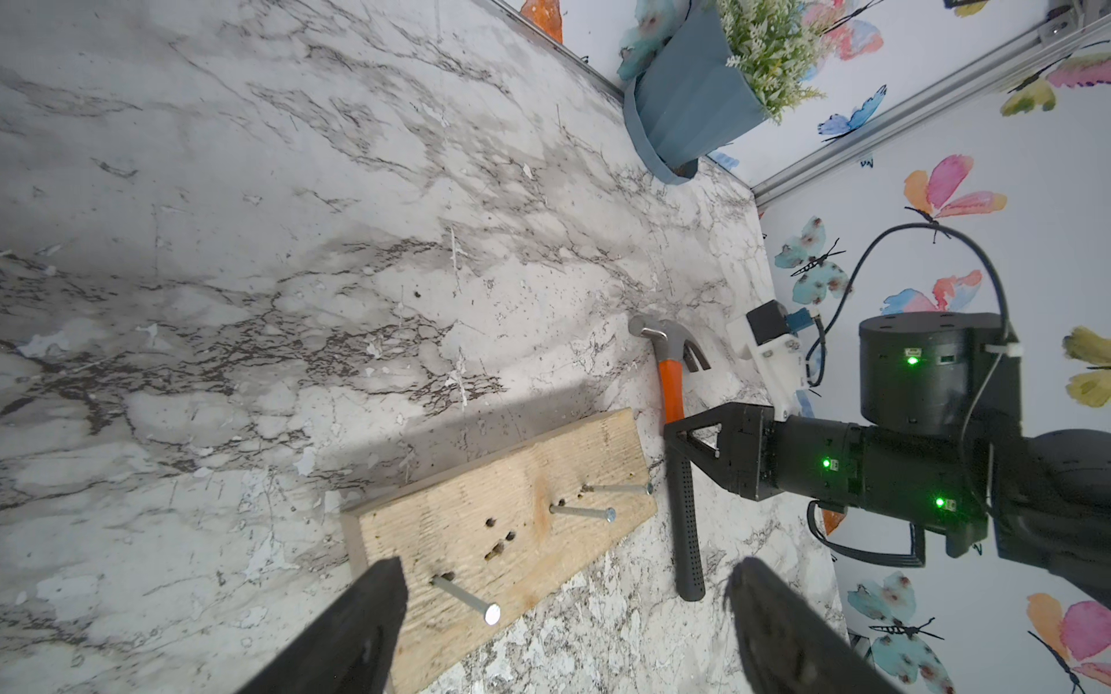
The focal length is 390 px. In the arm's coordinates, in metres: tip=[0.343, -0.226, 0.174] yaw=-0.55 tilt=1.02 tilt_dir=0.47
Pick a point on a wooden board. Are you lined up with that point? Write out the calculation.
Wooden board: pixel (430, 526)
Where the gripper would land if it went straight down: (390, 540)
Gap right in the picture: about 0.019 m
Gap up in the picture: about 0.006 m
Picture right, in the arm's axes = (cos(yaw), sin(yaw)) = (cos(-0.55), sin(-0.55)) = (0.853, -0.523)
Picture up, in the arm's axes = (-sin(yaw), cos(yaw)) = (0.523, 0.853)
Move = gap right * picture right + gap up * picture up = 0.019 * (0.853, -0.523) + 0.006 * (0.523, 0.853) = (0.019, -0.005) m
Target = tip + move = (0.343, -0.226) + (0.019, -0.005) = (0.362, -0.231) m
Distance to move = sqrt(0.019^2 + (-0.005)^2) = 0.01965 m
Lined up (within 0.02 m)? 0.01965 < 0.02, so yes
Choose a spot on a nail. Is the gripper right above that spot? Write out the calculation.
Nail: pixel (607, 514)
Where the gripper would land if it went straight down: (390, 540)
Gap right in the picture: about 0.092 m
Gap up in the picture: about 0.011 m
Picture right, in the arm's axes = (cos(yaw), sin(yaw)) = (cos(-0.55), sin(-0.55)) = (0.853, -0.523)
Picture up, in the arm's axes = (-sin(yaw), cos(yaw)) = (0.523, 0.853)
Move = gap right * picture right + gap up * picture up = 0.092 * (0.853, -0.523) + 0.011 * (0.523, 0.853) = (0.084, -0.039) m
Target = tip + move = (0.343, -0.226) + (0.084, -0.039) = (0.427, -0.265) m
Distance to move = sqrt(0.084^2 + (-0.039)^2) = 0.093 m
Lined up (within 0.02 m)? 0.093 >= 0.02, so no
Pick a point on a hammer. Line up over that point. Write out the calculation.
Hammer: pixel (673, 340)
Where the gripper would land if it went straight down: (390, 540)
Gap right in the picture: about 0.267 m
Gap up in the picture: about 0.165 m
Picture right, in the arm's axes = (cos(yaw), sin(yaw)) = (cos(-0.55), sin(-0.55)) = (0.853, -0.523)
Picture up, in the arm's axes = (-sin(yaw), cos(yaw)) = (0.523, 0.853)
Move = gap right * picture right + gap up * picture up = 0.267 * (0.853, -0.523) + 0.165 * (0.523, 0.853) = (0.314, 0.001) m
Target = tip + move = (0.343, -0.226) + (0.314, 0.001) = (0.657, -0.225) m
Distance to move = sqrt(0.314^2 + 0.001^2) = 0.314 m
Lined up already (within 0.02 m)? 0.314 >= 0.02, so no
